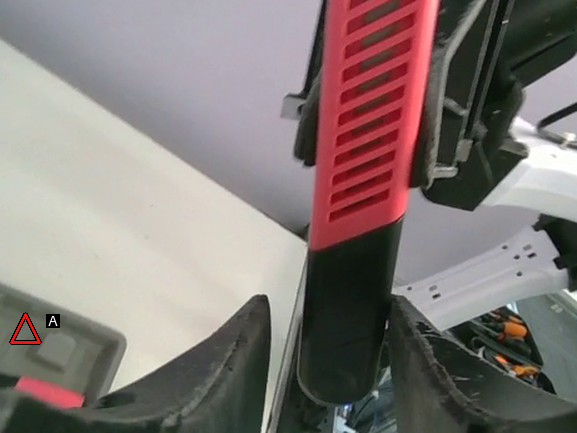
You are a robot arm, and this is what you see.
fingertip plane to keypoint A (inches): 6
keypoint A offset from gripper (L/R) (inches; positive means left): 11
